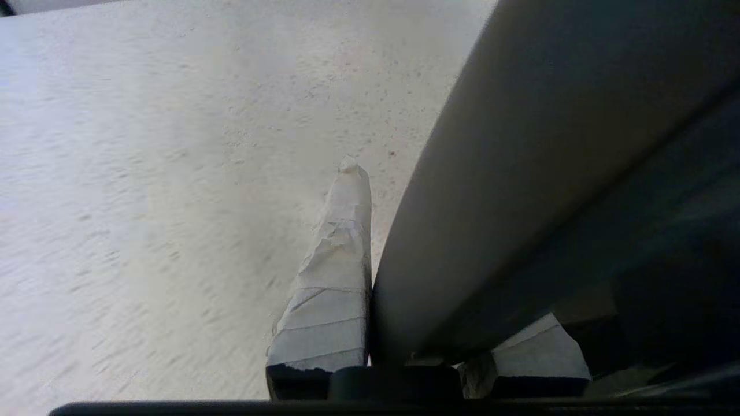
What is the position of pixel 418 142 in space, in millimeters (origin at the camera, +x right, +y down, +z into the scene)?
(31, -47, 256)

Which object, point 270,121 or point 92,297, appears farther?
point 270,121

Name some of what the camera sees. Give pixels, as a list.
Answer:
- kettle [520, 174]

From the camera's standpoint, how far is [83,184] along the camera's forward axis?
0.201 m

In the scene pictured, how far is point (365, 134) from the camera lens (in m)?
0.251

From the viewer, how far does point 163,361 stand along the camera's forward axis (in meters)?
0.160

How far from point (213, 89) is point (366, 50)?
0.408 feet

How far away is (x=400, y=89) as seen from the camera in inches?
11.09

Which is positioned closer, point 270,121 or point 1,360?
point 1,360

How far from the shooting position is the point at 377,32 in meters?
0.319

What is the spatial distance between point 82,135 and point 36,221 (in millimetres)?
59

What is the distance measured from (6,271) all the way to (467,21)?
38.1 centimetres

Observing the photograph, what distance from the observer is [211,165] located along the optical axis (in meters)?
0.220

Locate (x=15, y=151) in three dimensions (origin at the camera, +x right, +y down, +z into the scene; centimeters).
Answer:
(-20.1, -3.3, 20.6)

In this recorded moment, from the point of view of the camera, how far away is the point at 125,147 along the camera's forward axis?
0.218m

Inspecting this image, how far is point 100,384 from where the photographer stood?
0.500ft

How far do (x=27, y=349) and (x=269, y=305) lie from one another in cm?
10.0

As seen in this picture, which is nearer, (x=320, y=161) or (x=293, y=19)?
(x=320, y=161)
